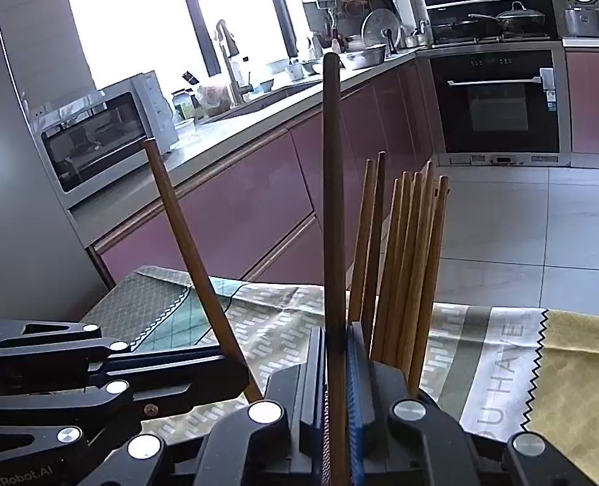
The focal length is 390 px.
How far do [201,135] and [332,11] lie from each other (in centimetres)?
164.0

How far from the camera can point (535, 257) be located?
140.4cm

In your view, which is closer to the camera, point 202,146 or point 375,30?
point 202,146

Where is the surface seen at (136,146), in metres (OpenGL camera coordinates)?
(-0.441, 0.256, -0.956)

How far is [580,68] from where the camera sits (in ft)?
5.11

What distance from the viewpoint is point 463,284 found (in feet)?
4.71

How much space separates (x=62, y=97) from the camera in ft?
3.51

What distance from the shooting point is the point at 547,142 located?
1927mm

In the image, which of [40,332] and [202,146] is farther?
[202,146]

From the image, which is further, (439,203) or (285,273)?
(285,273)

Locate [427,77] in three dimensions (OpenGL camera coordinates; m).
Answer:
(0.773, 1.018, -2.123)

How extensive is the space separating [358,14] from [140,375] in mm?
2825

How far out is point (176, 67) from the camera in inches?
62.93

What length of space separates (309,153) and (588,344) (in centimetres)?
114.8

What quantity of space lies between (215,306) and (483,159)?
8.147ft

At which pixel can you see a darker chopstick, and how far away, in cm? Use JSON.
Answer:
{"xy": [333, 198], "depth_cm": 13.2}

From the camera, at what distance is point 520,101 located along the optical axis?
1890mm

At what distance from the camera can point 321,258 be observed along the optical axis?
1.38 meters
